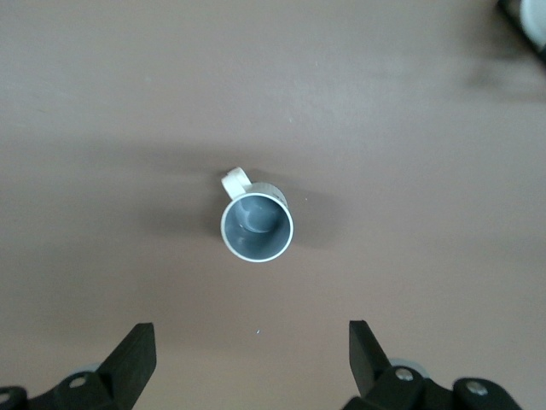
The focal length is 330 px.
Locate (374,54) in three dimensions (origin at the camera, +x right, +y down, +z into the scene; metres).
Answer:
(0.126, -0.193, 0.416)

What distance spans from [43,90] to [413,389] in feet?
1.724

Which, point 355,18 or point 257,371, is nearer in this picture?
point 355,18

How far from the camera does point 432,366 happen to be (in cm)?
53.5

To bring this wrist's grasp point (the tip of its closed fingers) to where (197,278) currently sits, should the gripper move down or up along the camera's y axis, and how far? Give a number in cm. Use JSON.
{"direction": "down", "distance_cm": 4.9}

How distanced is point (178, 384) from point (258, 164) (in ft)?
1.296

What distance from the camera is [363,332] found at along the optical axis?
0.437 ft

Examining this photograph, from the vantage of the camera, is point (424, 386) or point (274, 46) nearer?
point (424, 386)

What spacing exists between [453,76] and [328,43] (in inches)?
6.58

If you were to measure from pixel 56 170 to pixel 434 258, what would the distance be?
558mm

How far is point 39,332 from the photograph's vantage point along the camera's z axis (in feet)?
1.727

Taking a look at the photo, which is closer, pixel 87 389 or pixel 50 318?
pixel 87 389

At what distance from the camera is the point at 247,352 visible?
532 mm

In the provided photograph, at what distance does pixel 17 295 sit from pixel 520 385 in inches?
32.42

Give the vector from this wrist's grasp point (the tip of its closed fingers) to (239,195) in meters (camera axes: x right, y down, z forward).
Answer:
(-0.033, -0.074, 0.245)

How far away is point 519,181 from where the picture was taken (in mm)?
455

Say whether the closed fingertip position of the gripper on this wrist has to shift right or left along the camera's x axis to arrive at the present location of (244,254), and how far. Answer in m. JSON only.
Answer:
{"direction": "left", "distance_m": 0.027}

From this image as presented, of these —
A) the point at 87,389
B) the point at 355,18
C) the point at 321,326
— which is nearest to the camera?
the point at 87,389

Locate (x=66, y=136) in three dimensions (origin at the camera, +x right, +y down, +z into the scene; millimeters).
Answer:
(-284, -96, 447)

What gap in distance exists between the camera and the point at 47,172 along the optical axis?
46.0cm

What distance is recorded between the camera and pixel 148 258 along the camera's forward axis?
1.613 feet

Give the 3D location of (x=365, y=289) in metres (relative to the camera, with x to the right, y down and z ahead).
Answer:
(0.137, 0.125, 0.500)

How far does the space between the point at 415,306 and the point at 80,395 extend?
19.77 inches

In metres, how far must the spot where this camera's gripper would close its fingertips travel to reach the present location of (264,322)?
0.374

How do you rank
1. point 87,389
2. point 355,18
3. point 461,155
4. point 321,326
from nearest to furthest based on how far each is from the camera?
point 87,389
point 355,18
point 461,155
point 321,326

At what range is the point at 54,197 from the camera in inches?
18.48

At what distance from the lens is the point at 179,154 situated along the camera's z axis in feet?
1.483
